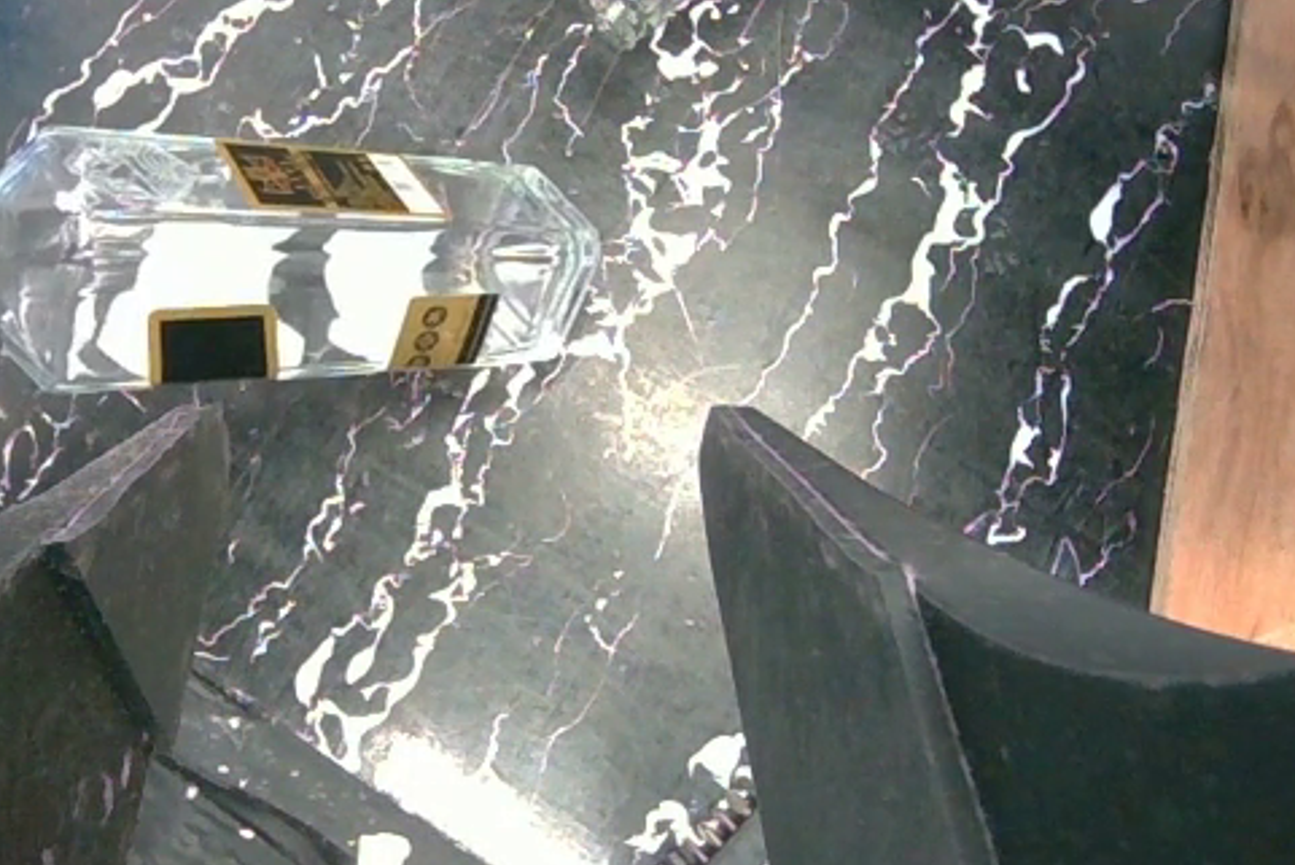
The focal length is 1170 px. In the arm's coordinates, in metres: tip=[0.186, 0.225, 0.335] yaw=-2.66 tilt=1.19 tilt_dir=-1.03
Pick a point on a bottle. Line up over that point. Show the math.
Bottle: at (176, 260)
Where the gripper would land: (584, 577)
Offset right in the image ~ -0.107 m
Offset up in the image ~ 0.082 m
Image right, in the arm's axes = (cos(yaw), sin(yaw)) = (cos(-2.66), sin(-2.66)) = (-0.886, -0.463)
Image up, in the arm's axes = (-sin(yaw), cos(yaw)) = (0.463, -0.886)
Move = offset right * image right + offset up * image up = -0.107 * (-0.886, -0.463) + 0.082 * (0.463, -0.886) = (0.133, -0.023) m
New position = tip + move = (0.186, 0.225) + (0.133, -0.023) = (0.319, 0.202) m
Length of the move = sqrt(0.133**2 + (-0.023)**2) = 0.135 m
Already lined up (within 0.02 m)? 0.135 >= 0.02, so no
